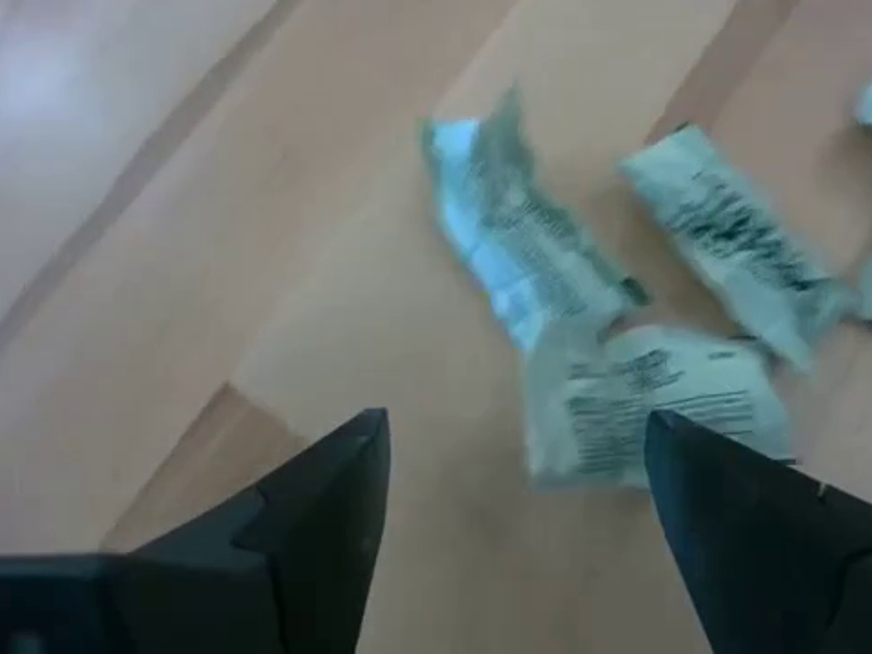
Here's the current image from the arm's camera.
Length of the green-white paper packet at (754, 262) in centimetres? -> 5.1
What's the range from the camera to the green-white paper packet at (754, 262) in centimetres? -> 11.6
